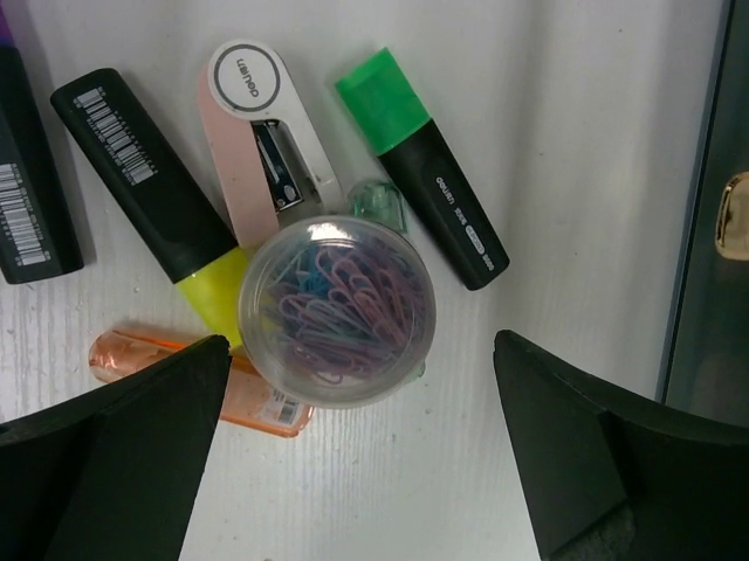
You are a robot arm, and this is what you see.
[request] If the frame were rotated by two half-turns, where would the purple-capped black highlighter at x=40, y=248 sit relative to the orange highlighter at x=255, y=406, right or left?
[reply] left
[request] If you cropped inward from the left edge of this photo, which would be cut off first, the purple-capped black highlighter at x=40, y=248 or the orange highlighter at x=255, y=406?
[reply] the purple-capped black highlighter
[request] A curtain is raised over the photo from its bottom edge. Which of the purple-capped black highlighter at x=40, y=248 or the orange highlighter at x=255, y=406 gets covered first?
[reply] the orange highlighter
[request] Reading the picture as a north-up map, is the orange highlighter at x=255, y=406 further north than the purple-capped black highlighter at x=40, y=248?
[reply] no
